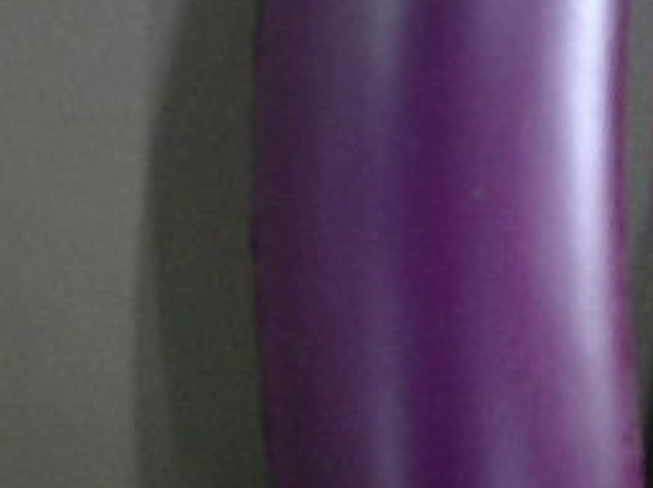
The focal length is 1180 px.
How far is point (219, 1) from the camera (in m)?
0.159
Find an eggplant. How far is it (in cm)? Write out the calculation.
Location: (448, 382)
Edges: (255, 236), (623, 226)
Span in pixels = sqrt((623 - 255)**2 + (236 - 226)**2) = 368 px
Actual span ~ 4.2 cm
Distance from the camera = focal length * actual span / span in pixels = 1180 * 4.2 / 368 = 13.5 cm
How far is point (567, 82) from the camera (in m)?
0.131
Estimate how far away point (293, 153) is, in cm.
13.2
